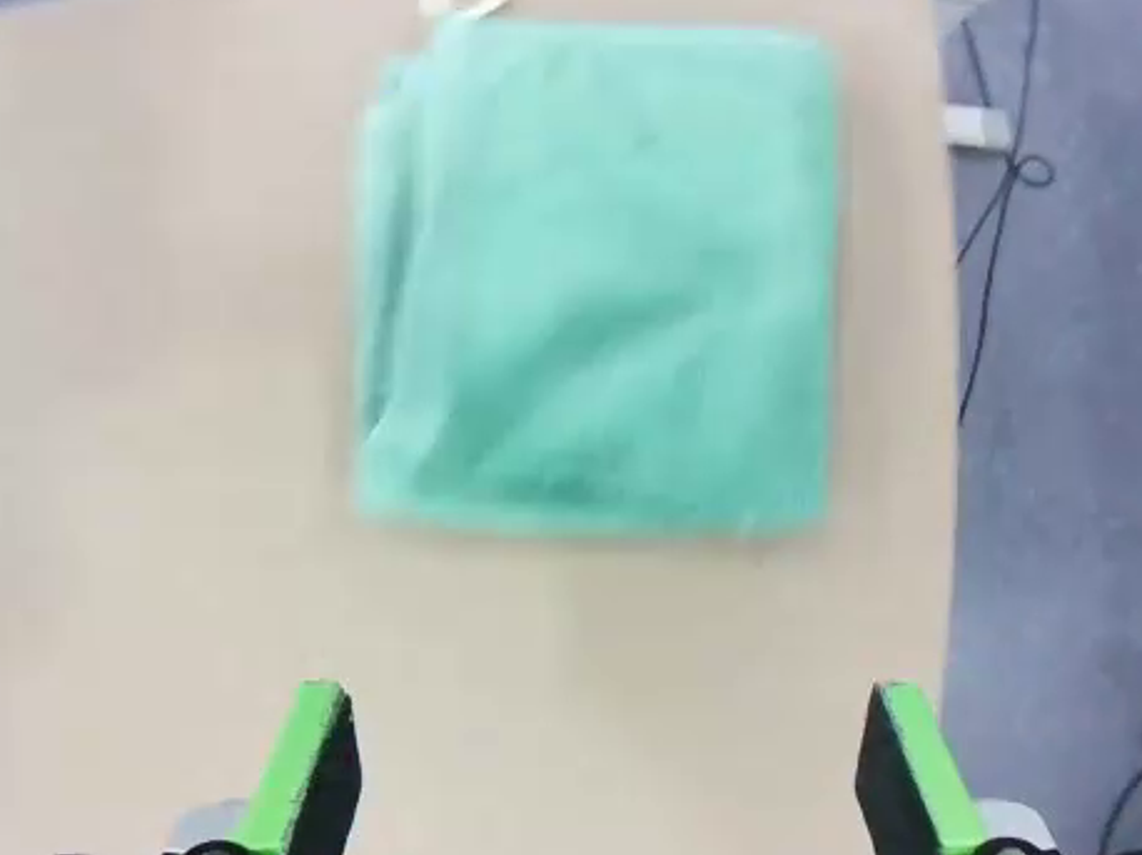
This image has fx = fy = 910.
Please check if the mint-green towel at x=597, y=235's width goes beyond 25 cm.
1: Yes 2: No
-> 2: No
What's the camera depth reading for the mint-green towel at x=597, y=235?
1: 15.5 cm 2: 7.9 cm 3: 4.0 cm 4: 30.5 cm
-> 4: 30.5 cm
